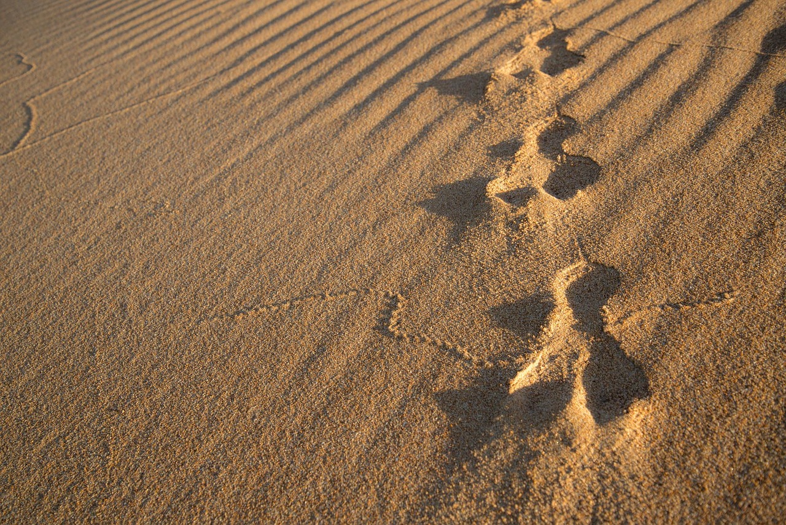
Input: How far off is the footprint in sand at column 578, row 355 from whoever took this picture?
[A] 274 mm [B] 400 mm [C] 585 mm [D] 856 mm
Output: [C] 585 mm
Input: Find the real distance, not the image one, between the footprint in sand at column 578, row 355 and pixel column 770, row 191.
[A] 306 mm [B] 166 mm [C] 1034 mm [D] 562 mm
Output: [A] 306 mm
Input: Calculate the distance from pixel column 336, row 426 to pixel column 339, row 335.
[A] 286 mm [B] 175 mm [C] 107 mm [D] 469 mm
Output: [C] 107 mm
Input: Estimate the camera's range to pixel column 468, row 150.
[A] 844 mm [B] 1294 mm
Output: [A] 844 mm
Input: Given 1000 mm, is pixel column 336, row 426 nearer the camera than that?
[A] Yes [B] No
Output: [A] Yes
